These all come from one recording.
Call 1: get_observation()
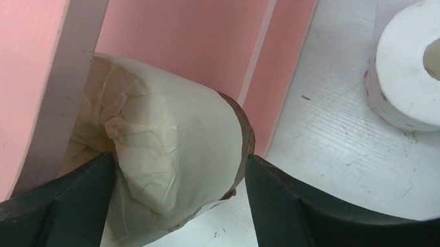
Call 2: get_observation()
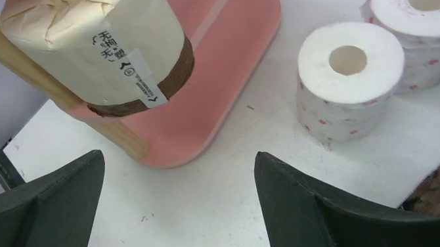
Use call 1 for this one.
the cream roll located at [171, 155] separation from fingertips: 1.0 inches
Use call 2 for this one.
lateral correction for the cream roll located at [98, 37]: left
